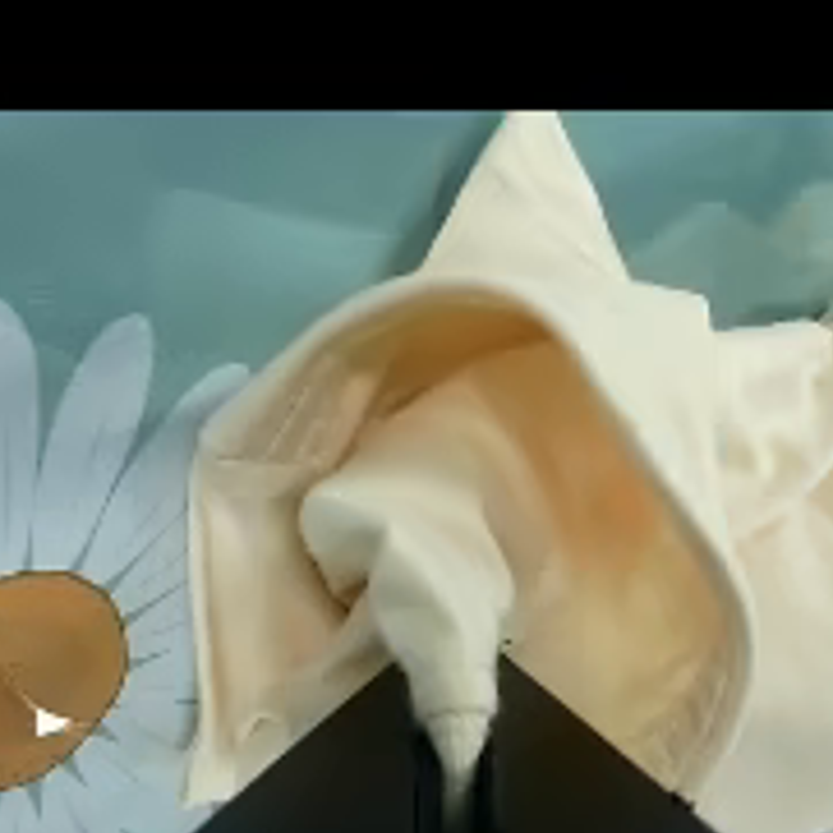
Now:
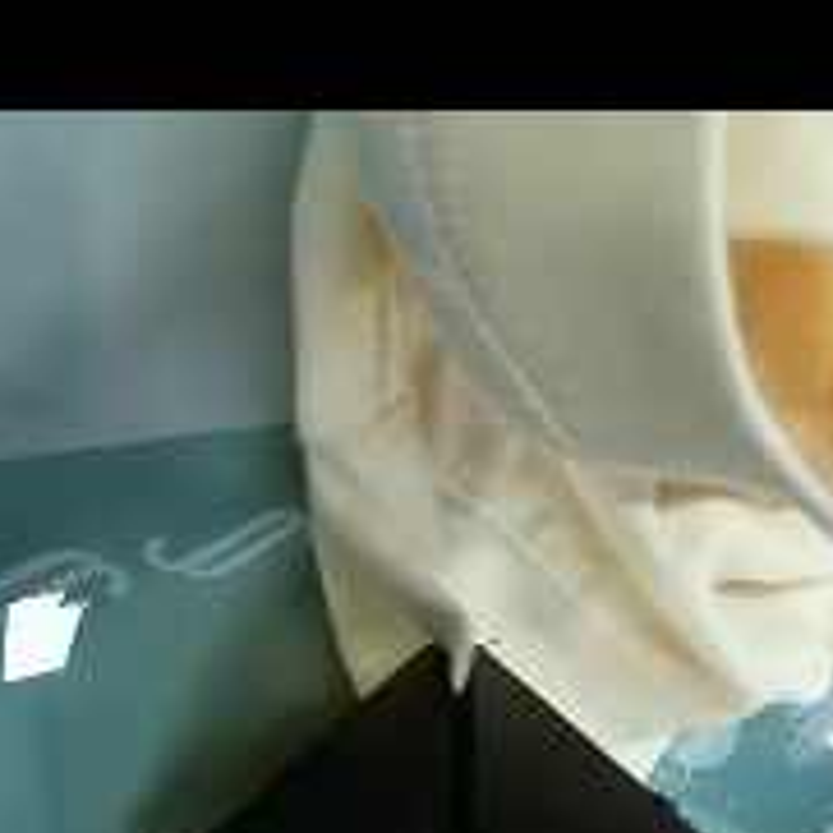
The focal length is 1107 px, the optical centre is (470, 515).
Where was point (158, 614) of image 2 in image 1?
out of view
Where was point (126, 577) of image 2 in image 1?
out of view
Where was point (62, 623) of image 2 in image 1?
out of view
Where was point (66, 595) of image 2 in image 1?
out of view
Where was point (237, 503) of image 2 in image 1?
out of view
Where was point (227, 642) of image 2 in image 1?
out of view
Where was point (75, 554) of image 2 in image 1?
out of view
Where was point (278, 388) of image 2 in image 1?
out of view
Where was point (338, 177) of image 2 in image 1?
out of view
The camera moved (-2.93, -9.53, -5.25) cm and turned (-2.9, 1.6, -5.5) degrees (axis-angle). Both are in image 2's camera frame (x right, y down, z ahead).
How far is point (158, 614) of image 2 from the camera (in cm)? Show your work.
Match in image 1: out of view, so can't triangulate
Depth by eye ≈ 17.3 cm
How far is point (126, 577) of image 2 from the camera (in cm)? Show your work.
Match in image 1: out of view, so can't triangulate
Depth by eye ≈ 16.6 cm
